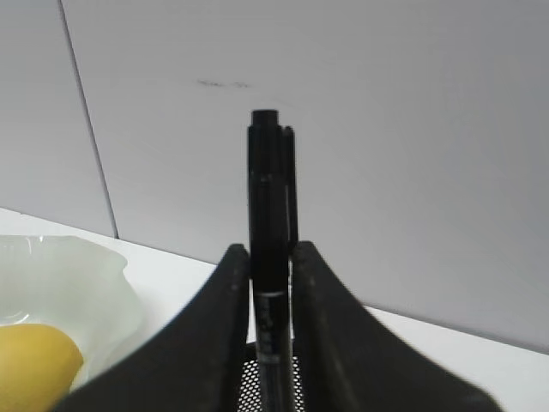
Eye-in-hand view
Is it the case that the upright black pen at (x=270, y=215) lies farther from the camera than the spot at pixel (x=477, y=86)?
no
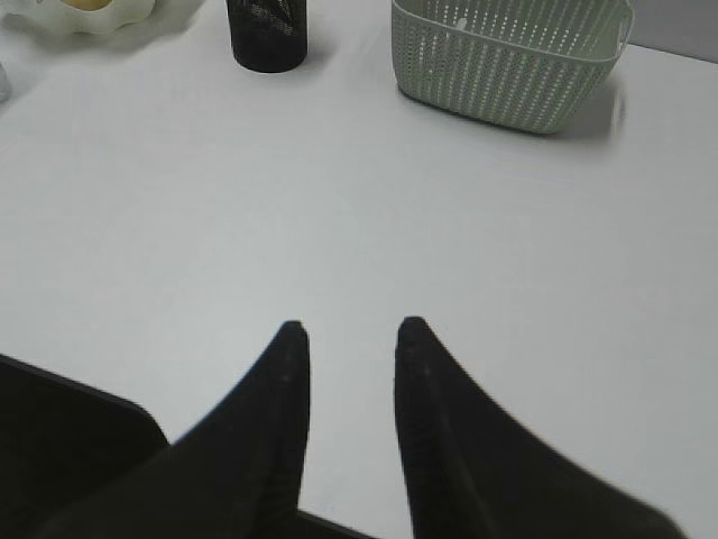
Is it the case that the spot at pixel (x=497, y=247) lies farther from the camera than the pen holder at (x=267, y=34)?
no
